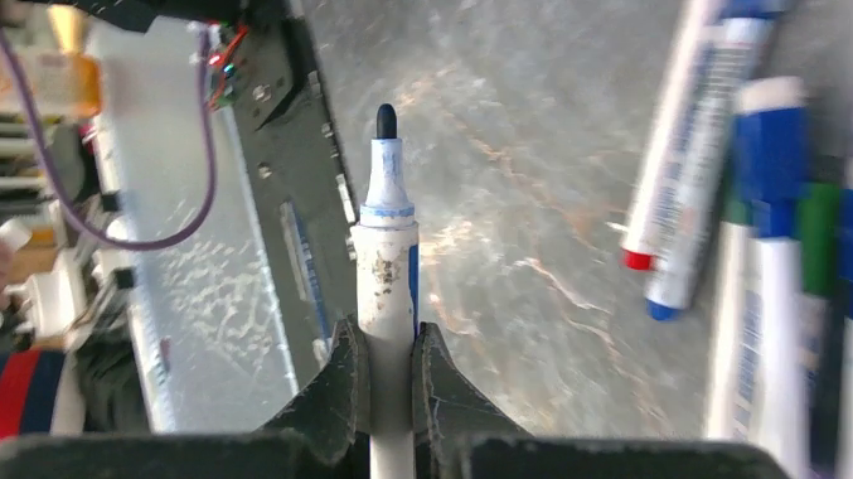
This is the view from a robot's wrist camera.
The maximum extent of the blue pen cap seen at (771,109) is roughly 41 mm.
